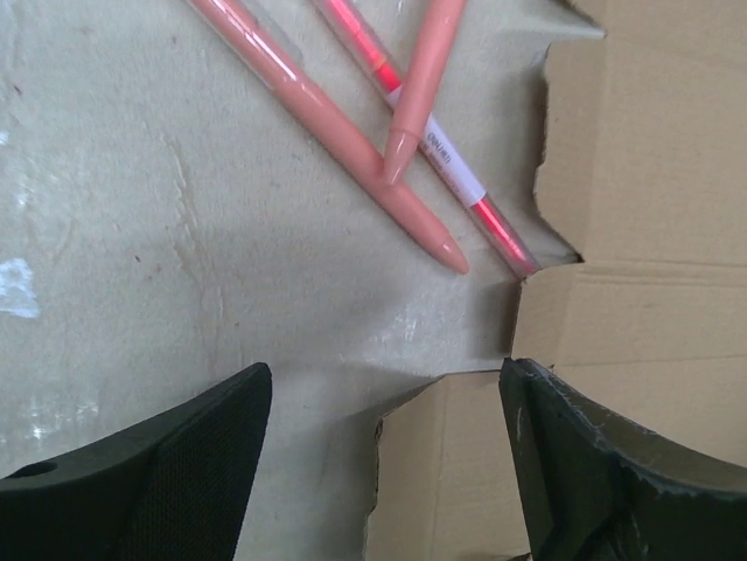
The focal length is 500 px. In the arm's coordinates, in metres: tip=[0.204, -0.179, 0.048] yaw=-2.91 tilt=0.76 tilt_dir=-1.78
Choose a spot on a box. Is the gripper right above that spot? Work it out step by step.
Box: at (712, 175)
Spot straight below the gripper: (358, 334)
Error right in the picture ≈ 0.169 m
Error up in the picture ≈ 0.061 m
Picture right, in the arm's axes = (cos(yaw), sin(yaw)) = (cos(-2.91), sin(-2.91)) = (-0.973, -0.230)
Picture up, in the arm's axes = (-sin(yaw), cos(yaw)) = (0.230, -0.973)
Move = error right × picture right + error up × picture up = 0.169 × (-0.973, -0.230) + 0.061 × (0.230, -0.973) = (-0.150, -0.098) m
Goal = tip + move = (0.204, -0.179) + (-0.150, -0.098) = (0.054, -0.277) m
Length of the move = √((-0.150)² + (-0.098)²) = 0.179 m
Lined up (within 0.02 m)? 0.179 ≥ 0.02, so no
